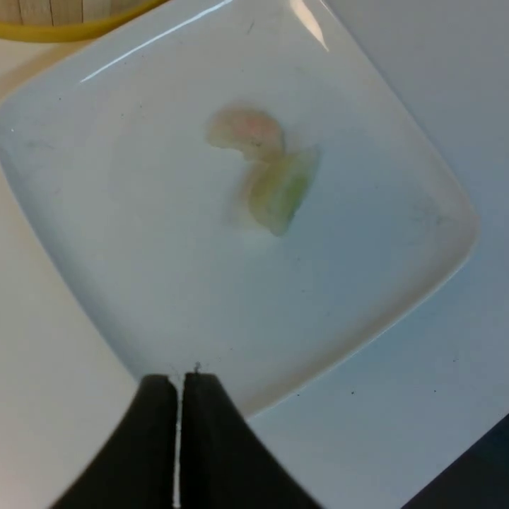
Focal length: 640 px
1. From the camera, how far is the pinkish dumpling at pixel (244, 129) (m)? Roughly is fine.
Around 0.39 m.
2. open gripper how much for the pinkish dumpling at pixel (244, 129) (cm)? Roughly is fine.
Around 3 cm.
